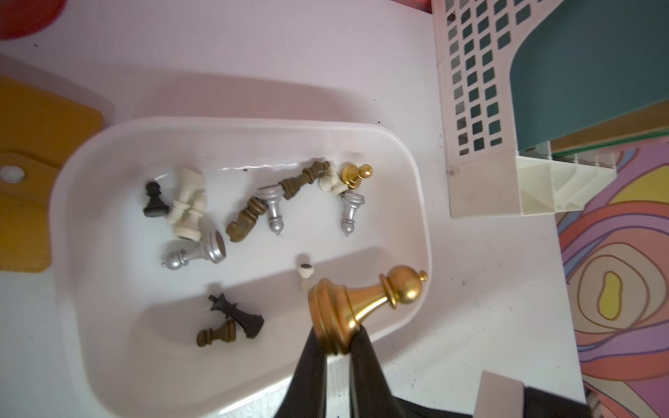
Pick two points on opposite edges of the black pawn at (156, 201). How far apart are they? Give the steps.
Real size: about 2.3 cm
Opposite edges: (155, 217), (158, 184)
Size in the image = sqrt((158 - 155)^2 + (217 - 184)^2) = 33 px
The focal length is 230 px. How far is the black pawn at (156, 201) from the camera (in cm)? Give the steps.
Depth = focal length * real size / size in the image = 230 * 2.3 / 33 = 16.0 cm
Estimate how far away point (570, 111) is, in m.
0.23
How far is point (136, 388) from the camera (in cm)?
12.9
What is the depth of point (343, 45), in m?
0.28
